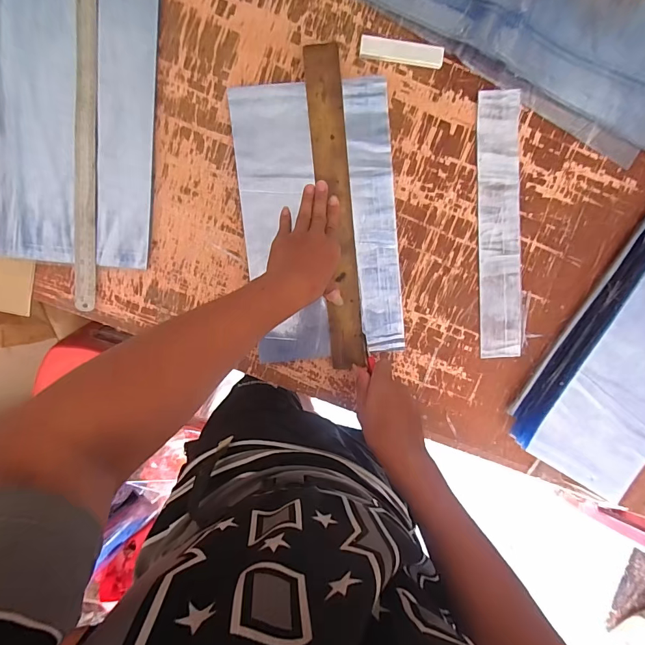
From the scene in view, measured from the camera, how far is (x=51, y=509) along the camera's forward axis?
18.7 cm

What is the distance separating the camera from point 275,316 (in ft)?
1.241

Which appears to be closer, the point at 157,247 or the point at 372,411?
the point at 372,411

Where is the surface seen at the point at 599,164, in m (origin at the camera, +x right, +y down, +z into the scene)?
(0.404, -0.230, 0.545)

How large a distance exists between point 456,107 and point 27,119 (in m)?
0.586

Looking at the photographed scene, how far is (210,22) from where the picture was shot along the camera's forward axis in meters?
0.505

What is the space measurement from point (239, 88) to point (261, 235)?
195 millimetres

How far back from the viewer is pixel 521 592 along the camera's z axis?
0.369 m

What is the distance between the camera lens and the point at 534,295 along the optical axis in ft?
1.832

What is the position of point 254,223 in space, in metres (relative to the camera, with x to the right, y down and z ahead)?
(-0.095, -0.139, 0.522)

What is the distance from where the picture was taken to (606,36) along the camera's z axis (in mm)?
516

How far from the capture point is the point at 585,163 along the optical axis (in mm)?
544

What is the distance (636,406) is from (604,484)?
0.399 feet

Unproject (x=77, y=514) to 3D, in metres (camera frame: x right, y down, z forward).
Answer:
(-0.130, 0.102, 0.199)

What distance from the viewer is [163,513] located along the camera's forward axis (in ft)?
1.664

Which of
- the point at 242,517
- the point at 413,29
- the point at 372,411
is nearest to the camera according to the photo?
the point at 242,517

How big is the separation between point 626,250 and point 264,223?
52.4 centimetres

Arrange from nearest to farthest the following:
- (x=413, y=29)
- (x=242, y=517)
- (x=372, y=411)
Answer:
(x=242, y=517), (x=372, y=411), (x=413, y=29)

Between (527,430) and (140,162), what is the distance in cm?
65.7

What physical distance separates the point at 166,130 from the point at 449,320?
19.06 inches

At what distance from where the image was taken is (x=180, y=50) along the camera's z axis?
1.656 feet

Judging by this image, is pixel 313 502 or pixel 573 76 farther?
pixel 573 76

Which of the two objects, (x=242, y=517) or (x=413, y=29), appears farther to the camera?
(x=413, y=29)
